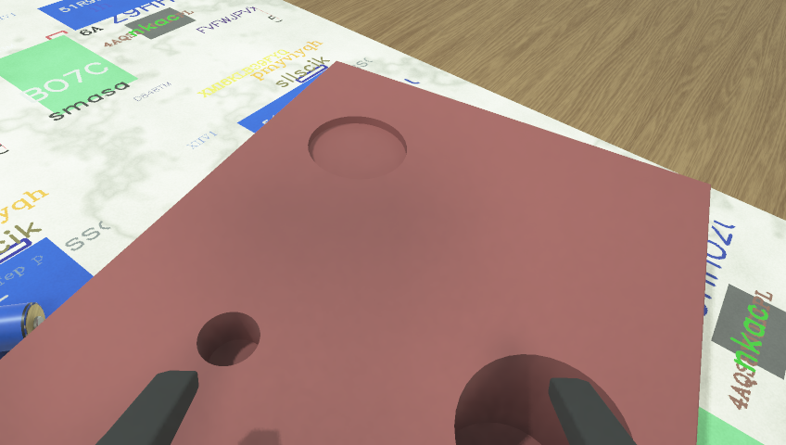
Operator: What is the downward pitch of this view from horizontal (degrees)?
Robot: 47 degrees
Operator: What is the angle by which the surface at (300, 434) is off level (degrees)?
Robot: 0 degrees
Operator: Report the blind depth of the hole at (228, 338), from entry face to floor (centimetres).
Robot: 1.3 centimeters
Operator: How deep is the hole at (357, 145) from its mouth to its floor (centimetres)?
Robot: 0.3 centimeters
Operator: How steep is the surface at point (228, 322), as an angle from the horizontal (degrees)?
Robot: 90 degrees
